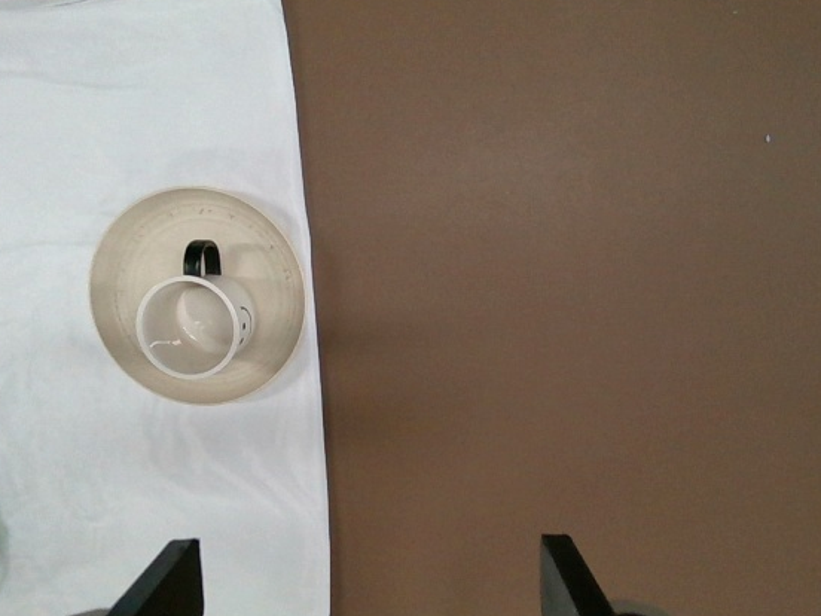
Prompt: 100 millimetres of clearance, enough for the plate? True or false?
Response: false

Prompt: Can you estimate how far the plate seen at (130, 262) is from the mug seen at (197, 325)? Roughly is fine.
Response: roughly 93 millimetres

